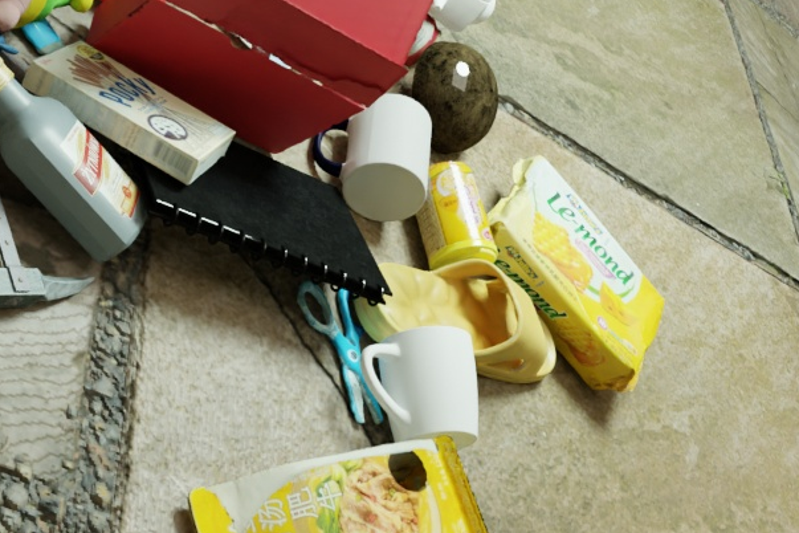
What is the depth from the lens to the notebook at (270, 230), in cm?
100.2
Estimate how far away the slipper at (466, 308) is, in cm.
112.7
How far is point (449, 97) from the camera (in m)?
1.26
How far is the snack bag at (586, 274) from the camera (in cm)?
127.9
